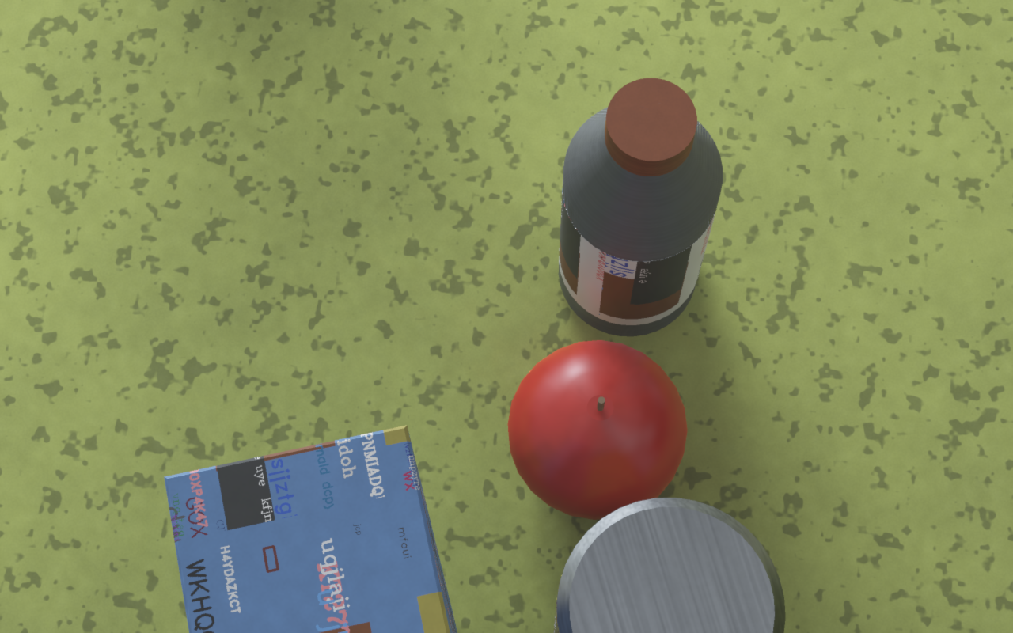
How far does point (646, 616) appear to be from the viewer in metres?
0.573

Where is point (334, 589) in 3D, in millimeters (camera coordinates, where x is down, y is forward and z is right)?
(60, 395, -38)

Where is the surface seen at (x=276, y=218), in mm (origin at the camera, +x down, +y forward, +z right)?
(-40, 736, -95)

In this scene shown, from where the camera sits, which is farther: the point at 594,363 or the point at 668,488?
the point at 668,488

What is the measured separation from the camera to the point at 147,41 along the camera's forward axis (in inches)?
30.02

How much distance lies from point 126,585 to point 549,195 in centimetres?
23.1

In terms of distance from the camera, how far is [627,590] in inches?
22.67

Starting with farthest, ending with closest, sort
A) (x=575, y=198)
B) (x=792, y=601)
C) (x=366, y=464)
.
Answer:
(x=792, y=601) > (x=575, y=198) > (x=366, y=464)

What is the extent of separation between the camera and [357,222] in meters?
0.735

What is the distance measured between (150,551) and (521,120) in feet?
0.763

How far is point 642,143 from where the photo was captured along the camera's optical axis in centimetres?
58.5

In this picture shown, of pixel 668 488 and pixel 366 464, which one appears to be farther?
pixel 668 488

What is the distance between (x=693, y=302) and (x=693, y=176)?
4.77 inches

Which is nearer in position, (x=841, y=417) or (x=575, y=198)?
(x=575, y=198)

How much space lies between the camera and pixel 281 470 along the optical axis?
403 mm

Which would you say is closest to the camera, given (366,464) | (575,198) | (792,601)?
(366,464)

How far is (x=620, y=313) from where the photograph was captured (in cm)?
69.2

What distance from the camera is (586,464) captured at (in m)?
0.644

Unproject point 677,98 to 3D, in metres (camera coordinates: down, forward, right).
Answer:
(-0.072, 0.590, 0.056)

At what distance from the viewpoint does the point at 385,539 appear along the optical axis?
39.8 cm

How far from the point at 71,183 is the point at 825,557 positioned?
1.122 feet

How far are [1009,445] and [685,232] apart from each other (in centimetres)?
17.7

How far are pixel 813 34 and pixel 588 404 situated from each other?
0.708 feet
